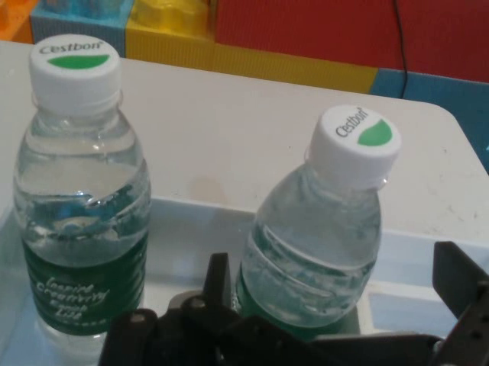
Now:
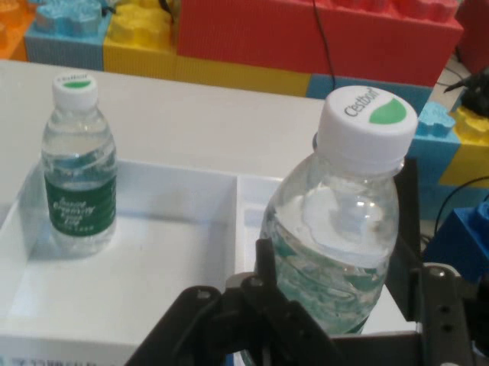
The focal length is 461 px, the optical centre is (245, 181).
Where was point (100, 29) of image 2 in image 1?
[122, 9]
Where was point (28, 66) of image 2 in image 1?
[26, 48]
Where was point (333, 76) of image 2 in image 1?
[405, 72]
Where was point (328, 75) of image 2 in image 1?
[400, 70]
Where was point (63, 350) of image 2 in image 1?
out of view
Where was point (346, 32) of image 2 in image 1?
[428, 16]
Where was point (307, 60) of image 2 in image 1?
[376, 51]
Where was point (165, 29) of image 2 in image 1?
[202, 10]
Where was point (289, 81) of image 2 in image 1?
[351, 77]
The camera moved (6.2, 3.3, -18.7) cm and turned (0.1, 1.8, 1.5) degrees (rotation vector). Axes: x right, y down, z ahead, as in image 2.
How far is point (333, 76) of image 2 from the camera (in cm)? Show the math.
Same point in image 1: (405, 72)
Lens distortion: small
With the camera's turn undone = (405, 72) rotated by (-0.1, -1.8, -1.5) degrees = (386, 70)
Shift in x = 386 − 333 = 53 px
Pixels from centre = 386 − 245 = 141 px
Depth = (focal length × move right − pixels from centre × move ahead) ÷ shift = (461 × 6.2 − 141 × (-18.7)) ÷ 53 = (2858.2 − (-2636.7)) ÷ 53 = 5494.9 ÷ 53 = 103.7 cm
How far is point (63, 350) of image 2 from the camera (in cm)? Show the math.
Same point in image 1: out of view, so can't triangulate
Depth ≈ 32.6 cm
